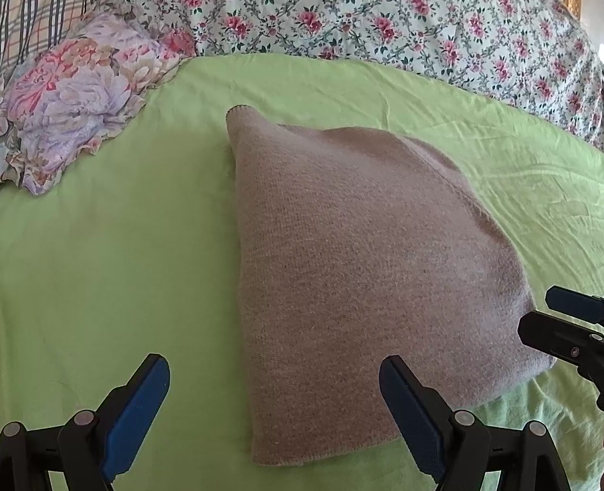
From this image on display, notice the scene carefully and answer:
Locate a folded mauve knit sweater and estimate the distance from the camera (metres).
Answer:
[354,262], 0.169 metres

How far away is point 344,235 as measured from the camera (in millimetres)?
178

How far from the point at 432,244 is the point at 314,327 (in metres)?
0.10

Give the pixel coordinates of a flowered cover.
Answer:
(374, 12)

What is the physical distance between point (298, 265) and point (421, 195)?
124mm

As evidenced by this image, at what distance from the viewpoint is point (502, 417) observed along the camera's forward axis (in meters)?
0.15

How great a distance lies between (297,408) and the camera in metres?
0.13

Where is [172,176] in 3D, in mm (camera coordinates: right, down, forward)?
(-140, -80, 294)

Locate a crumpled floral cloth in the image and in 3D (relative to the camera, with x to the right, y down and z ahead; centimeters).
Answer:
(76, 98), at (-34.0, -24.8, 31.4)

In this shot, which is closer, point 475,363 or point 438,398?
point 438,398

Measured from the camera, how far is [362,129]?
0.993 ft

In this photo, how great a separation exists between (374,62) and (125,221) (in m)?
0.53

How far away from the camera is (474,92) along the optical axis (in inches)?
19.71

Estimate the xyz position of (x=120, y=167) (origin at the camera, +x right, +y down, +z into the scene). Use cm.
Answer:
(-22.3, -10.4, 30.6)

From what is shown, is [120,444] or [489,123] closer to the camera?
[120,444]

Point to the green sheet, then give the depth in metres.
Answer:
(91, 271), 0.203 metres

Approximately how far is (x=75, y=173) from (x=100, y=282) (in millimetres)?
215

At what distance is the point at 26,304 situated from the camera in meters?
0.17

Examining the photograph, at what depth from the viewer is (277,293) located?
16.1 cm

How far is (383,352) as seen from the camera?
14.8 cm

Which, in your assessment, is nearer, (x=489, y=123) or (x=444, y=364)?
(x=444, y=364)
